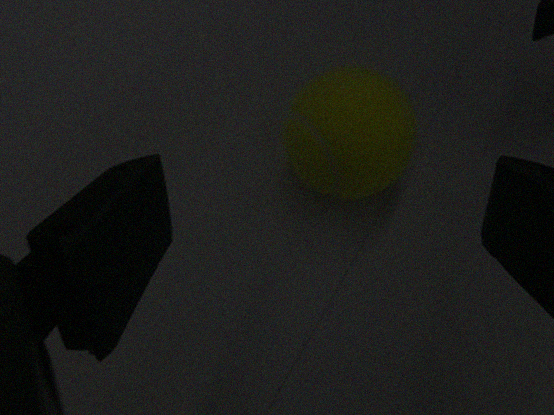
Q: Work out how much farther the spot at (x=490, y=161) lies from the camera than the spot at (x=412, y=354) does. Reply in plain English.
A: 5.6cm behind.
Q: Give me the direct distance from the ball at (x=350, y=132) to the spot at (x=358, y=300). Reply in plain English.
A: It comes to 8.4cm.
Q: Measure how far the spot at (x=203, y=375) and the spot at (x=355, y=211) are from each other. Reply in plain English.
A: It's about 11.4cm.
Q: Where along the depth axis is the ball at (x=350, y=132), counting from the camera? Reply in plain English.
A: Approximately 16.2cm.
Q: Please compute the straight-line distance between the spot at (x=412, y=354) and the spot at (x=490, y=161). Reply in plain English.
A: Close to 13.7cm.
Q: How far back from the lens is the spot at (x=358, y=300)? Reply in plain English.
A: That's 18.8cm.
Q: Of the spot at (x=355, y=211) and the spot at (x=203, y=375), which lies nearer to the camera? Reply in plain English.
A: The spot at (x=203, y=375) is nearer the lens.
